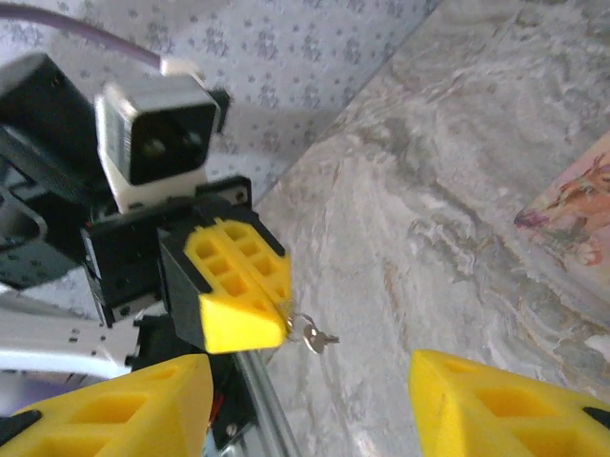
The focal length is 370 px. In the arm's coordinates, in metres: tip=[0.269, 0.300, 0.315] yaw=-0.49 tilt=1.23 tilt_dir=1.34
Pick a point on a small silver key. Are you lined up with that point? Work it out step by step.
Small silver key: at (316, 336)
Where the gripper would land if lowered vertically: below the picture
Gap right in the picture ≈ -0.035 m
Gap up in the picture ≈ 0.037 m
Picture right, in the arm's axes = (cos(yaw), sin(yaw)) = (cos(-0.49), sin(-0.49)) = (0.882, -0.471)
Picture up, in the arm's axes = (-sin(yaw), cos(yaw)) = (0.471, 0.882)
Move = gap right × picture right + gap up × picture up = -0.035 × (0.882, -0.471) + 0.037 × (0.471, 0.882) = (-0.013, 0.049) m
Target = tip + move = (0.269, 0.300) + (-0.013, 0.049) = (0.256, 0.349) m
Distance to move = √((-0.013)² + 0.049²) = 0.051 m
Lined up (within 0.02 m)? 0.051 ≥ 0.02, so no
